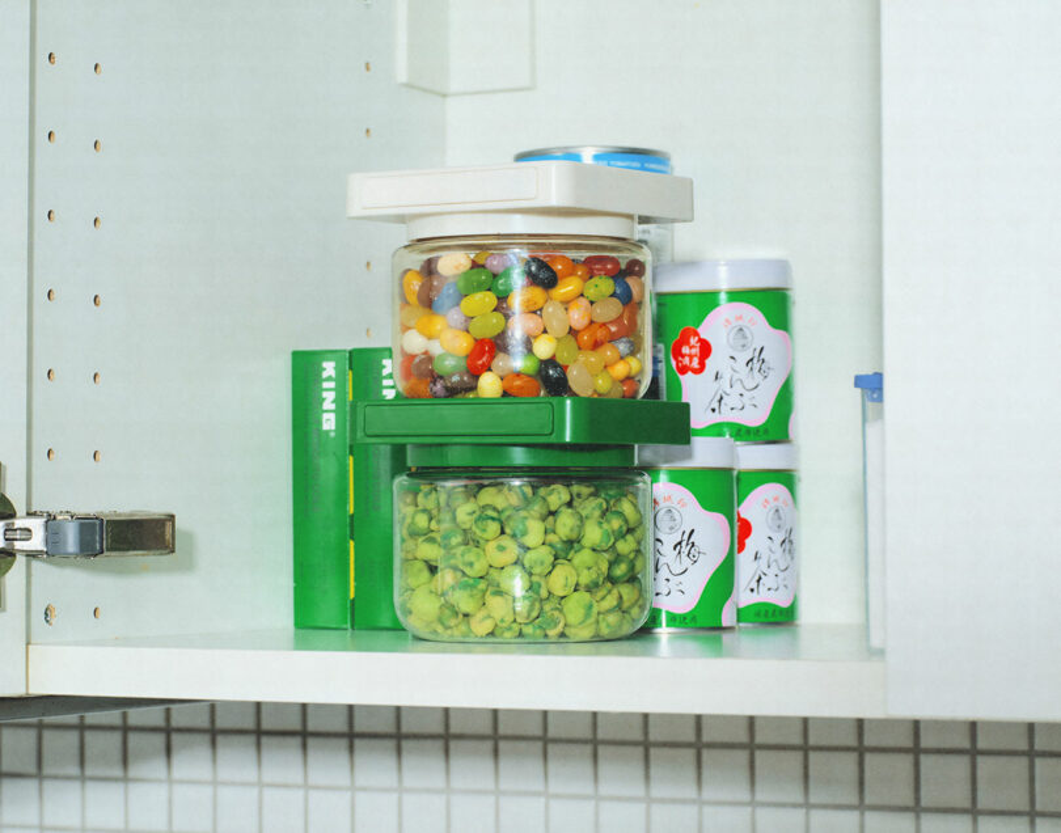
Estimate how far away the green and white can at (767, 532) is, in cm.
115.6
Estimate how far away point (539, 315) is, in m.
1.066
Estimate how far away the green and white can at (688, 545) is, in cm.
110.7
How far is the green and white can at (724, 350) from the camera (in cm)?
114.7
